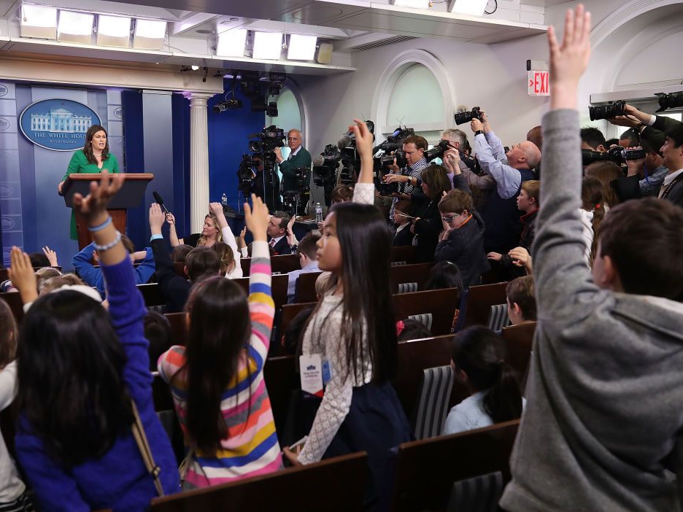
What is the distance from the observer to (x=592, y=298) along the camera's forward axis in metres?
1.01

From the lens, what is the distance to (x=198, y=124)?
30.3ft

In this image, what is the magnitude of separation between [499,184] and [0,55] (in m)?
6.22

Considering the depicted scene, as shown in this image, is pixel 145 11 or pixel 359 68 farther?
pixel 359 68

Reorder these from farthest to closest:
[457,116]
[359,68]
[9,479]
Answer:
1. [359,68]
2. [457,116]
3. [9,479]

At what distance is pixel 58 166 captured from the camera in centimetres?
882

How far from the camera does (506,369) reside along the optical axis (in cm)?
189

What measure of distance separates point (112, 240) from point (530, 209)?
3.25 meters

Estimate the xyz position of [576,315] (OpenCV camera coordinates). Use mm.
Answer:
(354, 90, 1010)

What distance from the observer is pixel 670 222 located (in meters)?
1.02

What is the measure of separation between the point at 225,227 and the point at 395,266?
1.13m

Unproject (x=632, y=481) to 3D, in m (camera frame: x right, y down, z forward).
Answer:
(0.46, 0.35, 1.06)

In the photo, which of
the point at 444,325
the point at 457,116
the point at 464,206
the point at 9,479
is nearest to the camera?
the point at 9,479

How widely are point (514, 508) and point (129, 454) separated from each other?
30.6 inches

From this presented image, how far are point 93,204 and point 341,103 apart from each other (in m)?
8.22

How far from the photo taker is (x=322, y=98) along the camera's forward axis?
9.73m

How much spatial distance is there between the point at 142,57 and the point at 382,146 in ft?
10.5

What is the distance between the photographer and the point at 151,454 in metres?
1.42

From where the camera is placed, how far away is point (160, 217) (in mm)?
3284

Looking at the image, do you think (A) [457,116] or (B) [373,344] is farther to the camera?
(A) [457,116]

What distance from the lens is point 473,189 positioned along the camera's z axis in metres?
5.02

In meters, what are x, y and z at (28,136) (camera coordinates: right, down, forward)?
(-4.05, -1.54, 8.57)

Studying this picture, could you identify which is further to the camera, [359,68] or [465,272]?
[359,68]
